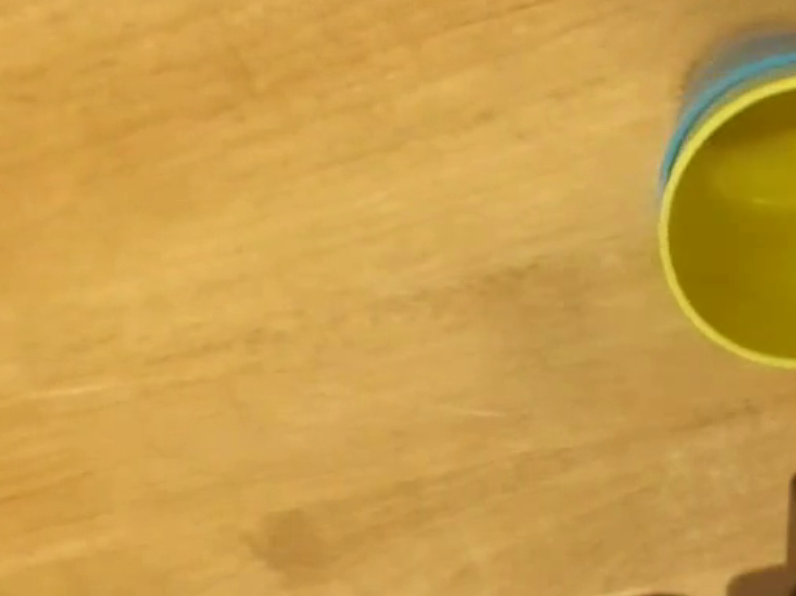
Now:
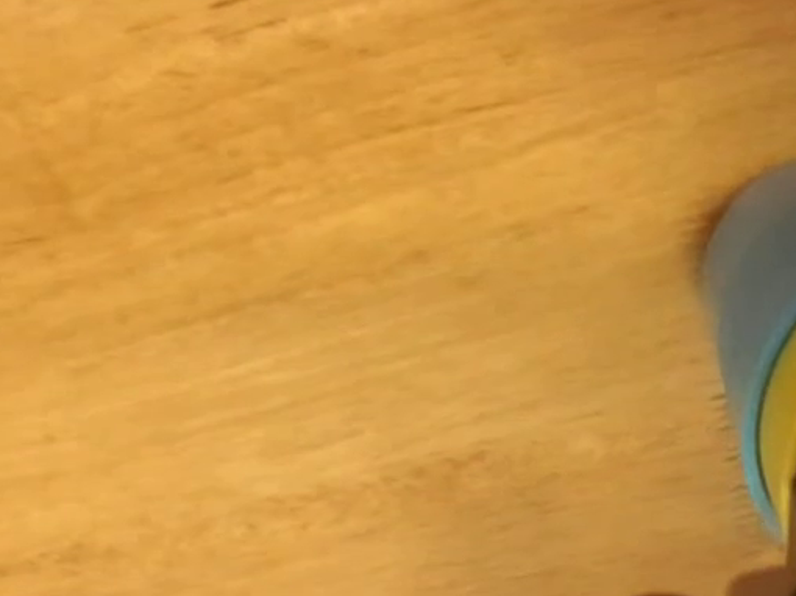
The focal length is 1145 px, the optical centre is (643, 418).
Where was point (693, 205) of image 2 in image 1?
[681, 75]
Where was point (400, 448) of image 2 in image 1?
[477, 261]
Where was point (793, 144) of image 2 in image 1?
[753, 27]
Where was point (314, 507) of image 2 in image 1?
[418, 306]
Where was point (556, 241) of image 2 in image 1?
[583, 103]
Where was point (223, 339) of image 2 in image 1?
[353, 178]
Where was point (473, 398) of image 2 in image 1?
[528, 224]
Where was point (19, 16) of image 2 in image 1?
out of view
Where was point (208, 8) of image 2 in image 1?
out of view
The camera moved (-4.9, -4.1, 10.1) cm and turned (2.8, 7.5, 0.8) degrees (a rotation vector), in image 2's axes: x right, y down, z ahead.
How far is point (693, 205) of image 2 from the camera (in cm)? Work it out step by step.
In image 1: (681, 75)
Lens distortion: small
With the camera's turn undone = (681, 75) rotated by (-2.8, -7.5, -0.8) degrees = (527, 134)
Parallax in x = 527 - 693 = -166 px
Pixels from centre = 527 - 643 = -116 px
Depth = (focal length · move right - pixels from centre · move ahead) / parallax = (1145 · (-4.9) - (-116) · 10.1) / (-166) = (-5610.5 - (-1171.6)) / (-166) = -4438.9 / (-166) = 26.7 cm
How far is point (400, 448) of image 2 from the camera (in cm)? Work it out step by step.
In image 1: (477, 261)
Lens distortion: small
With the camera's turn undone = (477, 261) rotated by (-2.8, -7.5, -0.8) degrees = (320, 318)
Parallax in y = 318 - 448 = -130 px
Pixels from centre = 318 - 418 = -100 px
Depth = (focal length · move down - pixels from centre · move ahead) / parallax = (1145 · (-4.1) - (-100) · 10.1) / (-130) = (-4694.5 - (-1010)) / (-130) = -3684.5 / (-130) = 28.3 cm
